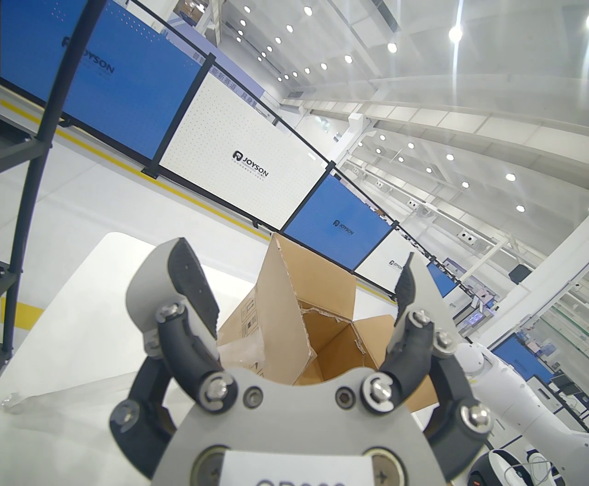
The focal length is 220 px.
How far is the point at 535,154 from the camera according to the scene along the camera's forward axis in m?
4.089

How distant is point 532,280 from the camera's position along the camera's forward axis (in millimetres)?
4438

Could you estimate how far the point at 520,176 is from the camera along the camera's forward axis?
453.5 centimetres

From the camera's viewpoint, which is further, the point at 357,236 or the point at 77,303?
the point at 357,236

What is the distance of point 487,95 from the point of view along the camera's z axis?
4396mm

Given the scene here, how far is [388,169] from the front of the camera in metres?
7.350

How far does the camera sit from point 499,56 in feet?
12.094

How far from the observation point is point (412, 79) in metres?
5.317

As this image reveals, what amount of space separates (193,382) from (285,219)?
2.625 metres

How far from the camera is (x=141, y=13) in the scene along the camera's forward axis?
1528 mm

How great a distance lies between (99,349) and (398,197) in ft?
25.039

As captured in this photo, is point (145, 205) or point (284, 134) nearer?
point (145, 205)

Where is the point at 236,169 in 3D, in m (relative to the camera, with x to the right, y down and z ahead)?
(-0.638, -0.753, 2.224)

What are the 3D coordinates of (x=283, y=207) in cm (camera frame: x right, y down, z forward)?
(-18.6, -42.2, 257.6)

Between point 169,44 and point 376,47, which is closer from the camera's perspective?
point 169,44

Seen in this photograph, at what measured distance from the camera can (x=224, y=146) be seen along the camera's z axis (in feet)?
6.862

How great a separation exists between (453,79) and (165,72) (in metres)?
5.877

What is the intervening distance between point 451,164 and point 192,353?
24.397 feet

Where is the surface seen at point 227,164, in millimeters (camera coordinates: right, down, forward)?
(-722, -789, 2176)

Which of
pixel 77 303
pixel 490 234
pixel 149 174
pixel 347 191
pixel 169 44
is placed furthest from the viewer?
pixel 490 234

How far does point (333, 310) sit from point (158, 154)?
2.241 meters

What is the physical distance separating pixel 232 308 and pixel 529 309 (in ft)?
21.023

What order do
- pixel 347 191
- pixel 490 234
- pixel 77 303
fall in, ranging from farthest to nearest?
pixel 490 234 > pixel 347 191 > pixel 77 303
